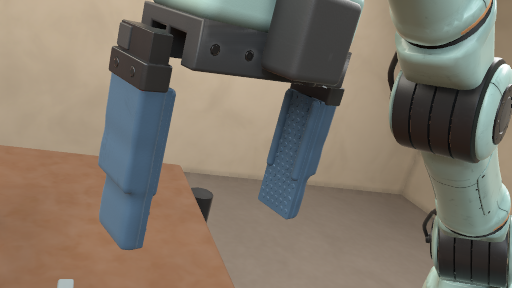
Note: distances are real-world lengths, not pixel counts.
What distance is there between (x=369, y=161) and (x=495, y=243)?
329.8cm

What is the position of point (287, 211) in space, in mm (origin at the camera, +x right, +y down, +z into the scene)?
(19, 41, 256)

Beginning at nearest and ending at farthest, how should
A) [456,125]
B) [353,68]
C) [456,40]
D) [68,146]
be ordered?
[456,40], [456,125], [68,146], [353,68]

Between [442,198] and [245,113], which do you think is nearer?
[442,198]

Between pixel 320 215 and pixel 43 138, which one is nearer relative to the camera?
pixel 43 138

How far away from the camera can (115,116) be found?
7.01 inches

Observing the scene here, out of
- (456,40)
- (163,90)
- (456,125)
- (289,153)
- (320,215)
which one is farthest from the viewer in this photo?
(320,215)

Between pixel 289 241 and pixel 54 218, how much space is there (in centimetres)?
198.2

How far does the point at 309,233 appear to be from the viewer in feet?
9.099

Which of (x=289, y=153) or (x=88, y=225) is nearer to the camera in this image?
(x=289, y=153)

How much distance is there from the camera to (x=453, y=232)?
546 millimetres

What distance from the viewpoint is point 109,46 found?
8.941 feet

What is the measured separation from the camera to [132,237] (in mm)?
185

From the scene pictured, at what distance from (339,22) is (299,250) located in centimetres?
246.3

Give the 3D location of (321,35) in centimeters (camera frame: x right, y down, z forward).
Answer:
(2.6, -4.3, 16.7)

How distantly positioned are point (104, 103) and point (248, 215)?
4.004 ft

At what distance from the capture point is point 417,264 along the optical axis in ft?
9.023

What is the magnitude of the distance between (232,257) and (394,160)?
217.5cm

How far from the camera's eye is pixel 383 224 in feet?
10.630

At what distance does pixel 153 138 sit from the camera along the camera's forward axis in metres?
0.172

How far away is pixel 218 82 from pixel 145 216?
2915 millimetres

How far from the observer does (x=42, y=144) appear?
2801mm

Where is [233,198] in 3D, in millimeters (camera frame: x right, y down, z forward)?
(-159, 384, 2986)
